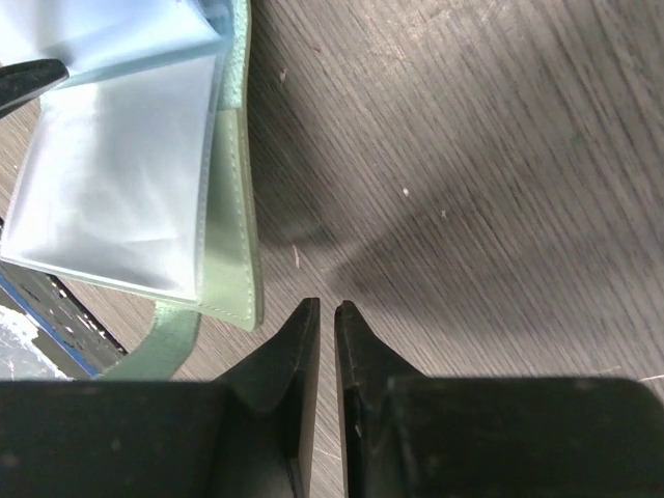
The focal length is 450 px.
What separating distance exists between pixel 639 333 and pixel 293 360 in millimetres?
90

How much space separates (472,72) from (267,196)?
0.244 feet

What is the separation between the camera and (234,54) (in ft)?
0.362

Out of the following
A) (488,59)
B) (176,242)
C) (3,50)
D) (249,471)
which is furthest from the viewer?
(3,50)

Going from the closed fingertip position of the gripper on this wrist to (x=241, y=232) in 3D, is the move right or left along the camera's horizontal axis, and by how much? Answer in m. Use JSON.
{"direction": "left", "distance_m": 0.021}

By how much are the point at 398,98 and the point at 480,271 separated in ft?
0.173

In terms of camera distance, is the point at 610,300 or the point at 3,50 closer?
the point at 610,300

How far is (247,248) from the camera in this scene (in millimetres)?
115

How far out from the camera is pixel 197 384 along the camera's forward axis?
3.7 cm

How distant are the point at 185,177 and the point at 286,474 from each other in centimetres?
7.7

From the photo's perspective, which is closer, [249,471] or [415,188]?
[249,471]

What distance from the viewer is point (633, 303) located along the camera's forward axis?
0.110m

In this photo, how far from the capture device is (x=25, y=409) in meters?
0.033

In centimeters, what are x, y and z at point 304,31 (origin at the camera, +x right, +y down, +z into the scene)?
(-0.7, -5.3, 10.9)

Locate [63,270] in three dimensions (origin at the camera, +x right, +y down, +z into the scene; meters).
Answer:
(-0.080, 0.006, 0.133)

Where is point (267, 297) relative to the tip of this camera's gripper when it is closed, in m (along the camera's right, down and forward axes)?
(-0.023, -0.001, 0.029)

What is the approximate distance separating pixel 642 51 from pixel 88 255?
0.142 meters

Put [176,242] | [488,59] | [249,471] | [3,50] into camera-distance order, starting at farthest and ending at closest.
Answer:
1. [3,50]
2. [176,242]
3. [488,59]
4. [249,471]

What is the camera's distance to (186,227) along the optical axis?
0.117m

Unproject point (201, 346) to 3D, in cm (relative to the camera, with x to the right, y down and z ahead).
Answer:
(-6.6, 4.9, 22.8)

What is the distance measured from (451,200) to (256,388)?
71 mm

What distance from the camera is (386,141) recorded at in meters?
0.116

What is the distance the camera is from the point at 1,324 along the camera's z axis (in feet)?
1.142

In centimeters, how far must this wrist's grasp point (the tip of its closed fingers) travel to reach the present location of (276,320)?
4.2

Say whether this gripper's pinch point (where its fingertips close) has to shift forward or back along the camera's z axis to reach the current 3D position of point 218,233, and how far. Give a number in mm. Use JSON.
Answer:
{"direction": "back", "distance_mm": 31}

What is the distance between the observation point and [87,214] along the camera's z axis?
5.14 inches

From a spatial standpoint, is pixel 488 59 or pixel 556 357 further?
pixel 556 357
